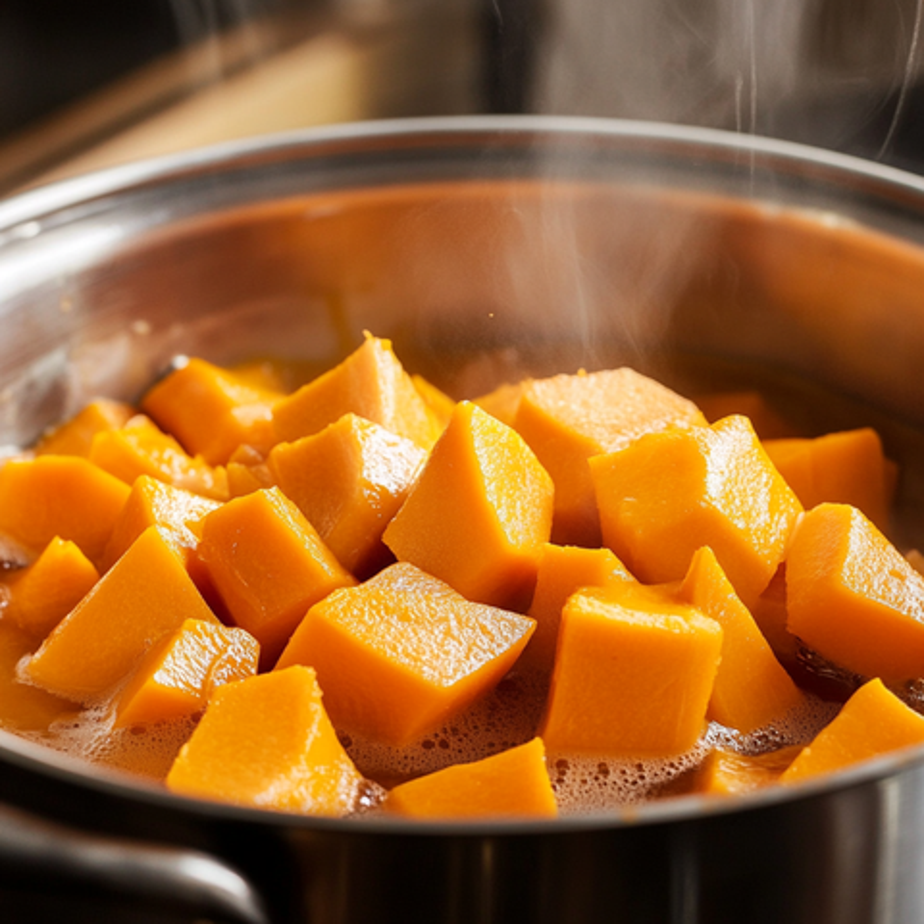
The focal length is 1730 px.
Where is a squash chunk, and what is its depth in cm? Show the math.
Location: (405, 653)
Edge pixels: (278, 665), (528, 640)
Size in pixels = sqrt((528 - 278)^2 + (665 - 640)^2) = 251 px
Physical size ≈ 4.5 cm
Depth = focal length * physical size / size in pixels = 1730 * 4.5 / 251 = 31.0 cm
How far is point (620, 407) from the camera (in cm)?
37.7
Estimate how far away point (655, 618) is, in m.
0.303
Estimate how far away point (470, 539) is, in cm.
32.8
